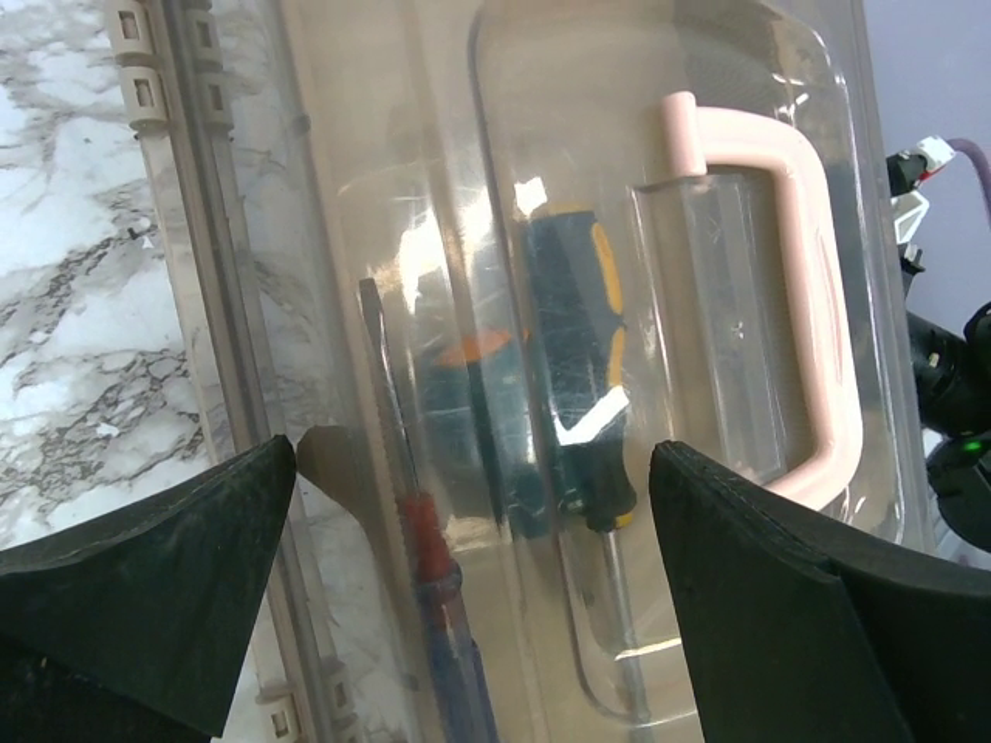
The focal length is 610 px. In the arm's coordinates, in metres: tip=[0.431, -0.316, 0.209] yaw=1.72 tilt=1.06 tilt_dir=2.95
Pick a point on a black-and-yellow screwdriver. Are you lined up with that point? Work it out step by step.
Black-and-yellow screwdriver: at (586, 366)
Spot straight below the gripper: (473, 455)
Error right in the image ≈ 0.026 m
Error up in the image ≈ 0.022 m
Image right, in the arm's axes = (cos(yaw), sin(yaw)) = (cos(1.72), sin(1.72)) = (-0.149, 0.989)
Image up, in the arm's axes = (-sin(yaw), cos(yaw)) = (-0.989, -0.149)
Move = error right × image right + error up × image up = 0.026 × (-0.149, 0.989) + 0.022 × (-0.989, -0.149) = (-0.026, 0.022) m
Target = tip + move = (0.431, -0.316) + (-0.026, 0.022) = (0.405, -0.294) m
Length of the move = √((-0.026)² + 0.022²) = 0.034 m
Lined up (within 0.02 m)? 0.034 ≥ 0.02, so no
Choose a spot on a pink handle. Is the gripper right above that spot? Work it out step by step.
Pink handle: at (818, 294)
Spot straight below the gripper: (473, 455)
Error right in the image ≈ 0.100 m
Error up in the image ≈ 0.047 m
Image right, in the arm's axes = (cos(yaw), sin(yaw)) = (cos(1.72), sin(1.72)) = (-0.149, 0.989)
Image up, in the arm's axes = (-sin(yaw), cos(yaw)) = (-0.989, -0.149)
Move = error right × image right + error up × image up = 0.100 × (-0.149, 0.989) + 0.047 × (-0.989, -0.149) = (-0.061, 0.092) m
Target = tip + move = (0.431, -0.316) + (-0.061, 0.092) = (0.370, -0.224) m
Length of the move = √((-0.061)² + 0.092²) = 0.110 m
Lined up (within 0.02 m)? 0.110 ≥ 0.02, so no
